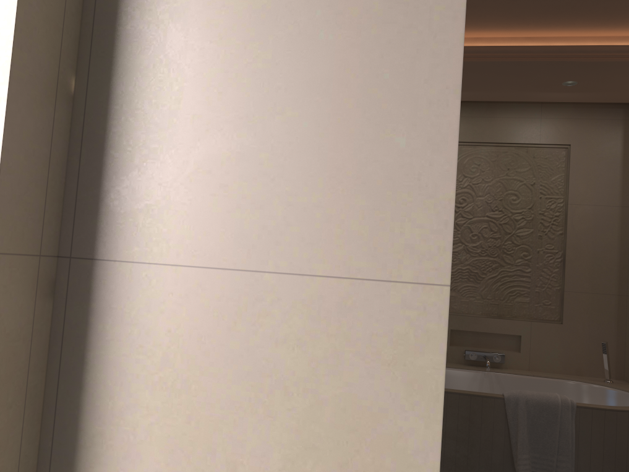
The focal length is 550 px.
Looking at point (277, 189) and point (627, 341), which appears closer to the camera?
point (277, 189)

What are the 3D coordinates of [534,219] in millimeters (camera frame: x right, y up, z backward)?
(1646, 120, -4102)

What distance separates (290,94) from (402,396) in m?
0.37

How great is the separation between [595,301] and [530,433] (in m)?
1.45

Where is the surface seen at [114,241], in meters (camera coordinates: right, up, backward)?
(-0.25, -0.01, -0.67)

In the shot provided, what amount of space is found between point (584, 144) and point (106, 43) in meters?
4.06

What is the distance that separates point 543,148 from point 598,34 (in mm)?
1059

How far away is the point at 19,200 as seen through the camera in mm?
615

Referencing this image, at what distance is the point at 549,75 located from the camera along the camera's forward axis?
348cm

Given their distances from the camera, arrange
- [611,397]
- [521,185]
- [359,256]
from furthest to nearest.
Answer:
[521,185]
[611,397]
[359,256]

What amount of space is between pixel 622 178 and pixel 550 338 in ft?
4.19

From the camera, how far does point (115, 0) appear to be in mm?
698

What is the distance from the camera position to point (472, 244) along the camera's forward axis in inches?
164

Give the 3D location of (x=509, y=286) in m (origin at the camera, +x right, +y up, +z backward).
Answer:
(1.46, -0.37, -4.10)

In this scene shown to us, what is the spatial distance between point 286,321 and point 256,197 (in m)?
0.15

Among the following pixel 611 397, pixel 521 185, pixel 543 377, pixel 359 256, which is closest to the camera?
pixel 359 256

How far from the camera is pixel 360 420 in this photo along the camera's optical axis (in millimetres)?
605

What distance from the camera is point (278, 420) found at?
622 millimetres

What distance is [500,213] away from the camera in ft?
13.6

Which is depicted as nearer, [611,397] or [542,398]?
[542,398]

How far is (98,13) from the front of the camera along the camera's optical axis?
0.70m

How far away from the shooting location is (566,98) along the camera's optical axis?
3.89 m
